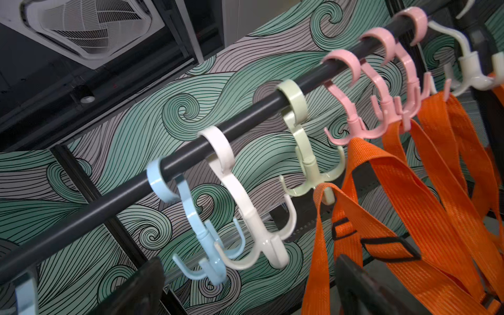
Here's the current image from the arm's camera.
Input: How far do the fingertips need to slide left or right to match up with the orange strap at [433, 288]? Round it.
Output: Right 19 cm.
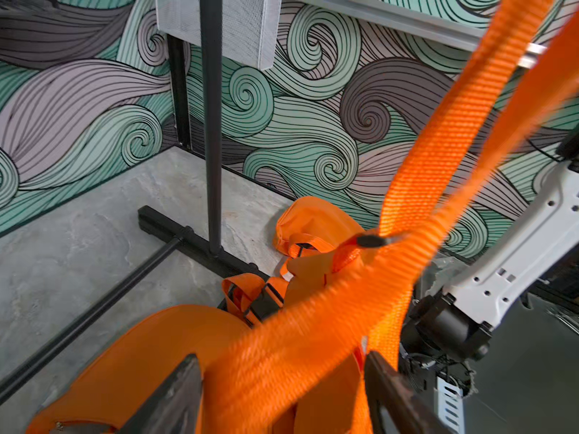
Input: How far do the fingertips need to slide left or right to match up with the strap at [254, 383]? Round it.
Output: Left 1 cm.
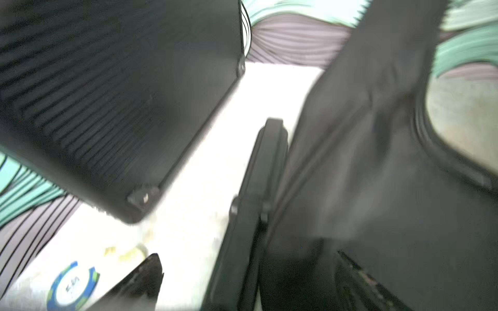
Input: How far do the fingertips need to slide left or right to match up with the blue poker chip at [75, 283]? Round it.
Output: Left 16 cm.
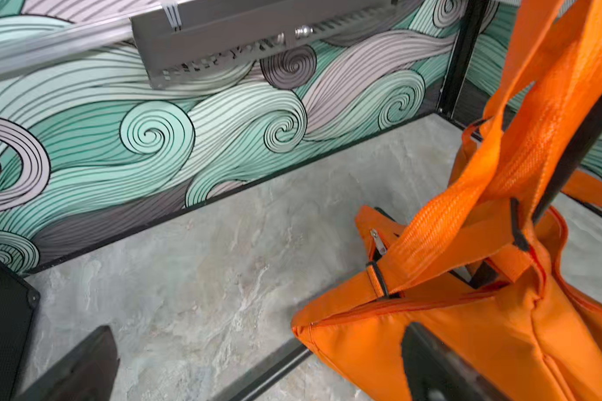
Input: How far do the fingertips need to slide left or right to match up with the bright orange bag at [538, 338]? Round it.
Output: Right 17 cm.
